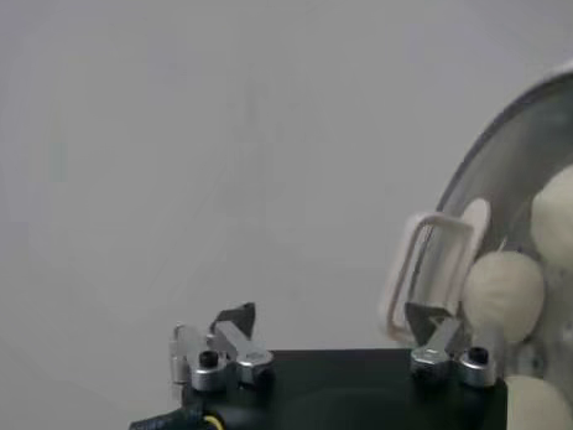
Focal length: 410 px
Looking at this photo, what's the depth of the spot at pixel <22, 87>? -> Around 58.3 cm.
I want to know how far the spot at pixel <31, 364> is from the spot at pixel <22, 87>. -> It's about 38.2 cm.
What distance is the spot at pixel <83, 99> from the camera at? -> I'd estimate 58.4 cm.
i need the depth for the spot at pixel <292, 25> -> About 58.8 cm from the camera.
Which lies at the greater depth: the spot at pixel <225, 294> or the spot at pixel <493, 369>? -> The spot at pixel <225, 294> sits farther back.
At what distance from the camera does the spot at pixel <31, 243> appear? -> The spot at pixel <31, 243> sits about 57.6 cm away.
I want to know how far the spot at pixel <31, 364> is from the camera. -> I'd say 56.9 cm.
